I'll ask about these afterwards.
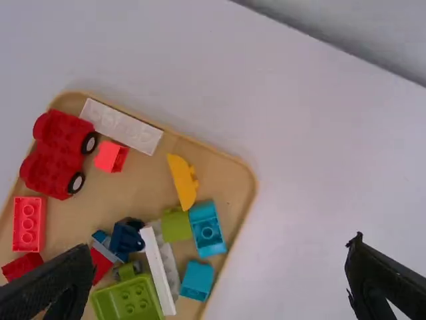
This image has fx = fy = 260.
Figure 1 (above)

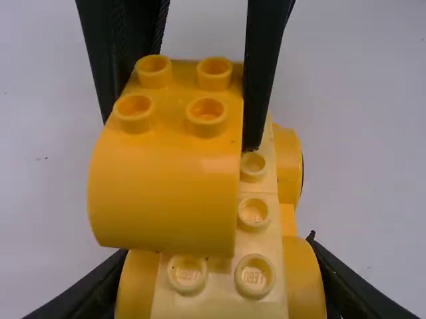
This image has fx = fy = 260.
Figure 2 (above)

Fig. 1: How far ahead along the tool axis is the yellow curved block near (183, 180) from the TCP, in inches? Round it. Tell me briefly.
About 7 inches along the axis.

